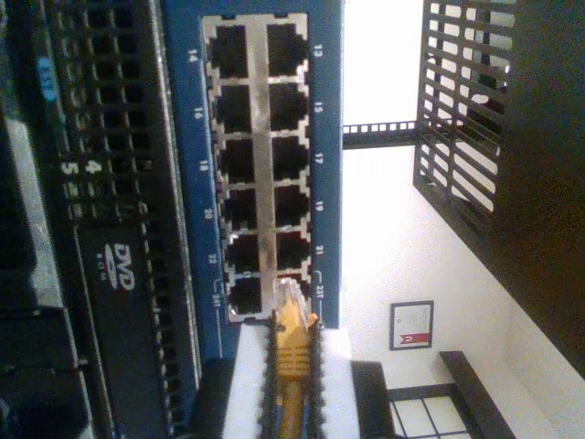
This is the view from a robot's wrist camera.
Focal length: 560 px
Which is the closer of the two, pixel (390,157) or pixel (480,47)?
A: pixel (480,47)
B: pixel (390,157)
A
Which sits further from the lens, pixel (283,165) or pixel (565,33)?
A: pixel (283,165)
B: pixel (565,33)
B
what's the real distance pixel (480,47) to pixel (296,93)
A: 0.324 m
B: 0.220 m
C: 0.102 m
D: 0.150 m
A
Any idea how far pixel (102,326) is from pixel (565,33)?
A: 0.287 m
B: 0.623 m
A
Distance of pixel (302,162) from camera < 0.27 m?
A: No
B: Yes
B
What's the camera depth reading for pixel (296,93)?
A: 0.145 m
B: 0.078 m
A
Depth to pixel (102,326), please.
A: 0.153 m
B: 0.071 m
A
